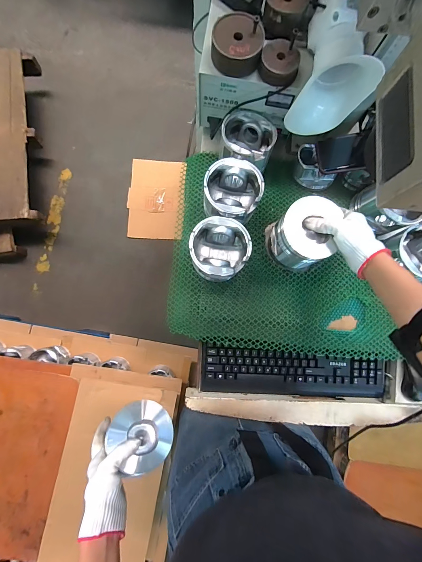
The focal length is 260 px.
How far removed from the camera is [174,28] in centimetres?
158.3

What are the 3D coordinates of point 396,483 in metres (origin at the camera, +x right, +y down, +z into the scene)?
(0.726, 0.796, 1.031)

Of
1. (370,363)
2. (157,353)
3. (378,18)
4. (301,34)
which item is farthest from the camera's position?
(157,353)

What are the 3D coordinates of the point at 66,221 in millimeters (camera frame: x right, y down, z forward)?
(-737, -305, 1338)

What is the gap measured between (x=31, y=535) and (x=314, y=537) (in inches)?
38.32

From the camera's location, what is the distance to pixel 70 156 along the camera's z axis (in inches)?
54.82

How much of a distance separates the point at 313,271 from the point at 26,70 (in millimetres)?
1686

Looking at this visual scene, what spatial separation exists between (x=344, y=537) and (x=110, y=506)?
13.00 inches

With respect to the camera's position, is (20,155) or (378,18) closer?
(378,18)

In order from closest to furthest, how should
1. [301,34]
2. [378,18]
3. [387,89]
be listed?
[387,89]
[378,18]
[301,34]

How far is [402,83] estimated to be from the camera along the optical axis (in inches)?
7.89

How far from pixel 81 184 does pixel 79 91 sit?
1.869 feet

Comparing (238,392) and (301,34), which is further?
(238,392)

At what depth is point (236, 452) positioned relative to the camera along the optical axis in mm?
450

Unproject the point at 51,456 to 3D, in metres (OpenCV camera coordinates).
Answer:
(-0.475, 0.524, 0.786)

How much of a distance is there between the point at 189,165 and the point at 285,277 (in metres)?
0.337

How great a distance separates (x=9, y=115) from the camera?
3.907ft

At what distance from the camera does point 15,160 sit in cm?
114.1

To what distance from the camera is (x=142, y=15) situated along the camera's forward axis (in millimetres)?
1607

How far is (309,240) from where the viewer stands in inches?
19.00

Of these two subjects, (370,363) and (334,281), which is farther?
(370,363)

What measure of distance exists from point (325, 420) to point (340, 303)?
297 mm

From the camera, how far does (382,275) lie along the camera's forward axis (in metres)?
0.388
